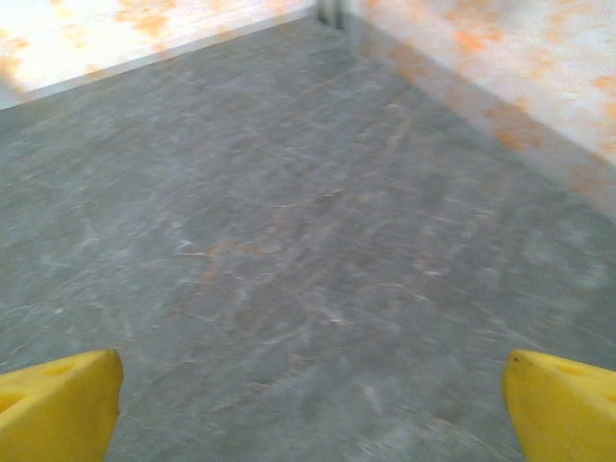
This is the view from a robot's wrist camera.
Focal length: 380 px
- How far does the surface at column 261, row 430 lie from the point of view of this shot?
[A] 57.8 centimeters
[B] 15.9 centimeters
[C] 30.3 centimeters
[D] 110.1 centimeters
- [B]
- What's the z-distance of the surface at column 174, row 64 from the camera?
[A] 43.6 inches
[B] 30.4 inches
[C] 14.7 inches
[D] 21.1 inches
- [C]
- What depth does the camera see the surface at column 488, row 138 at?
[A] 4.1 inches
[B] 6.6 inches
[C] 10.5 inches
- [C]
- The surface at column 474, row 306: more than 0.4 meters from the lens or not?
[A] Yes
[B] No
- [B]
